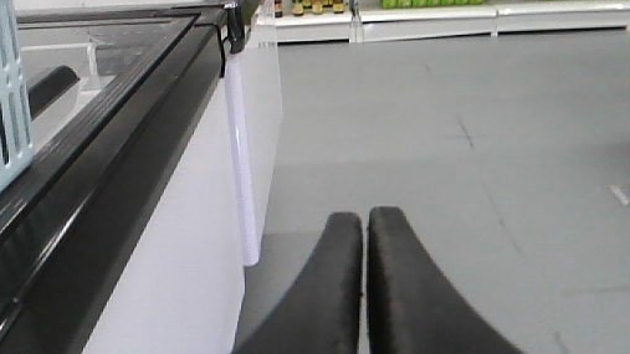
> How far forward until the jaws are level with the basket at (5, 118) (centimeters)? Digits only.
28.5
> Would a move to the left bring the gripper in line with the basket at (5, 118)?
yes
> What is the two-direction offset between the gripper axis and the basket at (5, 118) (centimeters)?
23.6 to the left / 9.6 down
